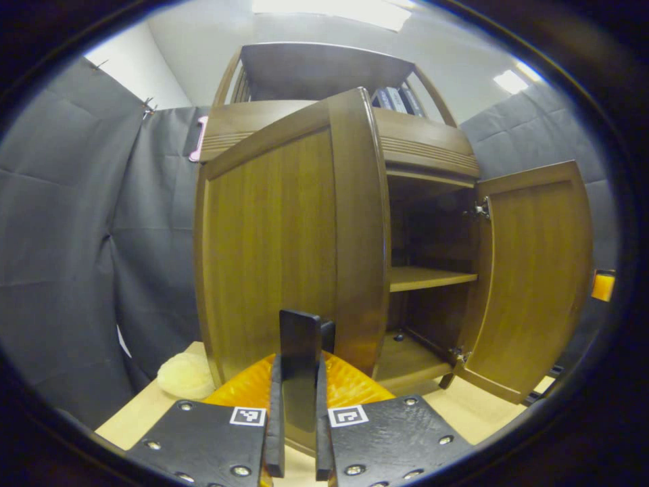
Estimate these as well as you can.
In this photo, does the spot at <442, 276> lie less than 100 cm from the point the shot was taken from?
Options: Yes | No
Yes
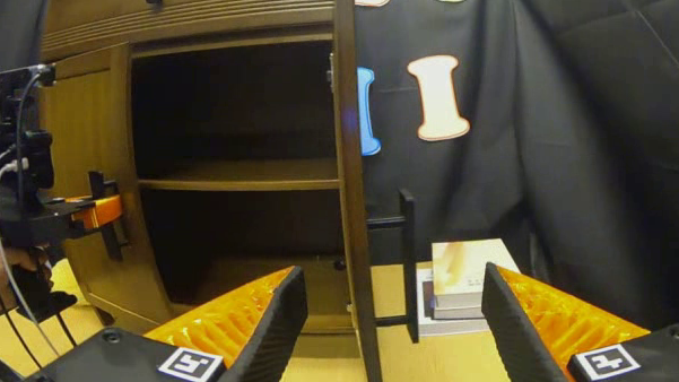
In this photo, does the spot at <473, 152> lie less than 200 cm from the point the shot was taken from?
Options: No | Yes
Yes
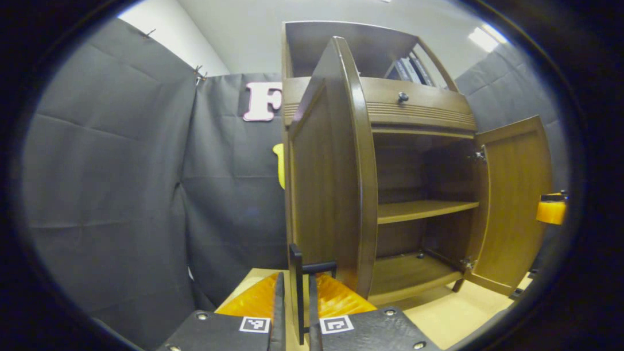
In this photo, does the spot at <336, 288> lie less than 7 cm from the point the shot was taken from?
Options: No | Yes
No
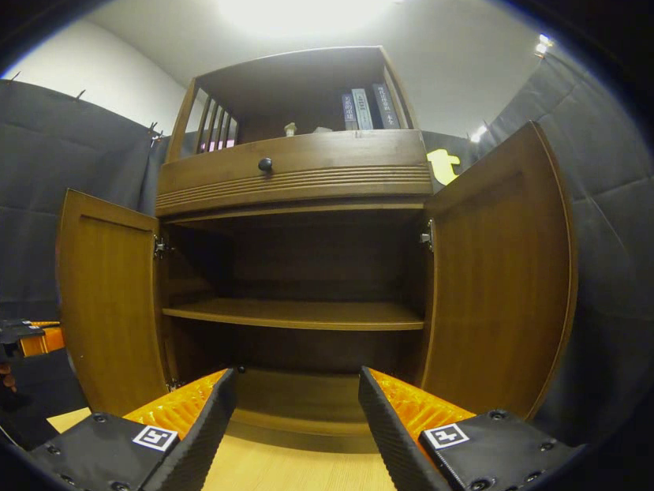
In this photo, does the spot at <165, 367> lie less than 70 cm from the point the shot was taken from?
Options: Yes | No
Yes
